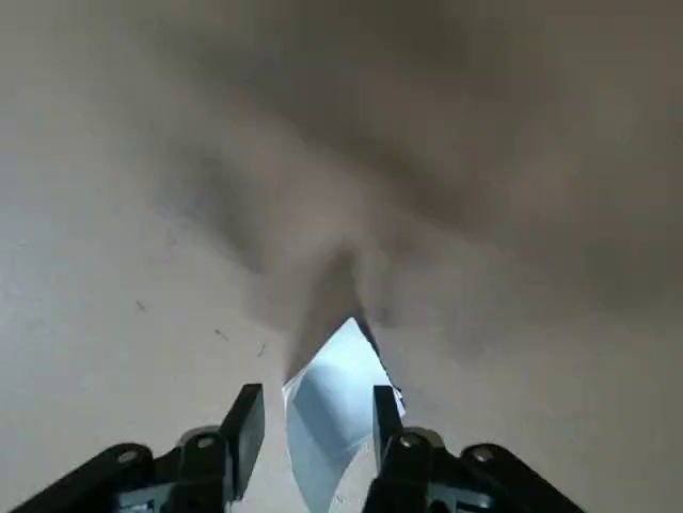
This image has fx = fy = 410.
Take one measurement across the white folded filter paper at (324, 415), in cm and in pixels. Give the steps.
Actual size: about 6.0 cm
Opposite edges: (292, 473), (367, 340)
Size in the image = sqrt((367 - 292)^2 + (473 - 340)^2) = 153 px
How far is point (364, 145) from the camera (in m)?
0.162
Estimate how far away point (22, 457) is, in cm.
19.3
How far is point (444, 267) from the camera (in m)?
0.175
